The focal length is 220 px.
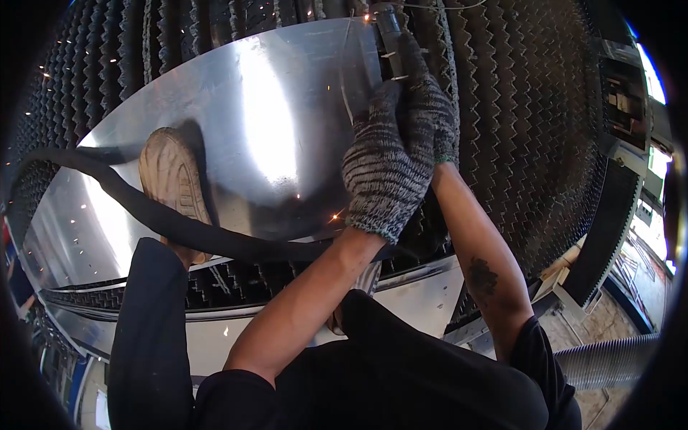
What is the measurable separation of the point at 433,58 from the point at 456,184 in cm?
34.2

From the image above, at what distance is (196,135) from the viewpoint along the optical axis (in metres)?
0.32

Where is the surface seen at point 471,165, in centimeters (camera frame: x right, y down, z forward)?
(31.8, -12.3, 47.9)

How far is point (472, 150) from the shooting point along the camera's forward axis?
1.518 ft

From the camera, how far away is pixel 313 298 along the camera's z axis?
0.21 meters

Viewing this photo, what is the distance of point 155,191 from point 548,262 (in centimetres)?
166.9

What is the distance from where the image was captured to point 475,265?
24.6cm

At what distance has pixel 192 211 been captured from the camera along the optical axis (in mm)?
316

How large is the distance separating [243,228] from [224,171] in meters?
0.12

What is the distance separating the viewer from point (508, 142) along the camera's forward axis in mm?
470

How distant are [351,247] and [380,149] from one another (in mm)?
99

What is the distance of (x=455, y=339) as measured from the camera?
95.2 centimetres

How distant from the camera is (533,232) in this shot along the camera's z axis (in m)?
0.69

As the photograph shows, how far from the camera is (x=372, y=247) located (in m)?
0.22

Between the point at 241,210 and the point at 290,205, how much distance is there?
100 millimetres

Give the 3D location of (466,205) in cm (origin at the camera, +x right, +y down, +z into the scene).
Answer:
(15.0, -1.1, 24.3)

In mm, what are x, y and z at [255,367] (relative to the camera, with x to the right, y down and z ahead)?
(-98, 170, 189)
